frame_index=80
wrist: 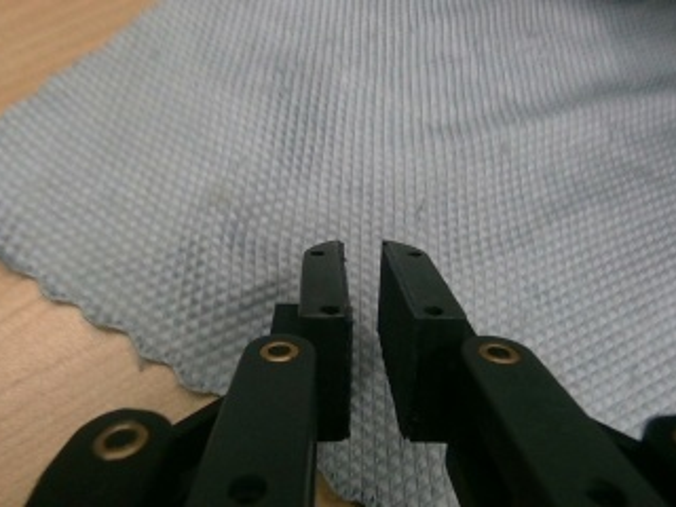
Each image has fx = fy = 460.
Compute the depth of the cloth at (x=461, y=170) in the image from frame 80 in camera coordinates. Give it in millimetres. ~170 millimeters.
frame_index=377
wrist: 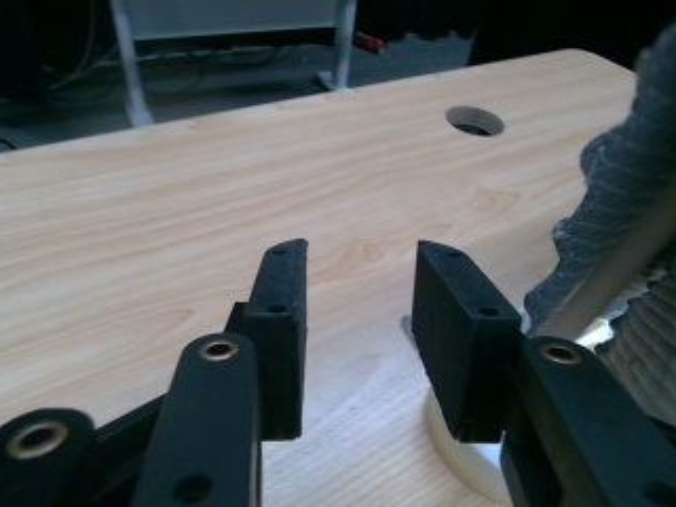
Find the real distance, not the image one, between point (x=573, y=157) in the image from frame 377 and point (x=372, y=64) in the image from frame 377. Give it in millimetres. ~1807 millimeters.
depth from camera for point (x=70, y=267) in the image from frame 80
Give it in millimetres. ~134 millimeters.
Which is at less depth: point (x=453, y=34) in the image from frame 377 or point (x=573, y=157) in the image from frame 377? Point (x=573, y=157) in the image from frame 377.
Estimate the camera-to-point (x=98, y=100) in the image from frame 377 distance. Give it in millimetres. ~1528 millimeters.
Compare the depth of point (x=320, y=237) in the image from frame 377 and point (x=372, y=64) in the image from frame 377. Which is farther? Point (x=372, y=64) in the image from frame 377.
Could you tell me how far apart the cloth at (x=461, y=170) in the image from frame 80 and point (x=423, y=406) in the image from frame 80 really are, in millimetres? ~112 millimeters.
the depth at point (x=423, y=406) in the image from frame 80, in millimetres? ~78 millimeters.
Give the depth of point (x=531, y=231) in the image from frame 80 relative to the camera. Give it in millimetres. ~163 millimeters.
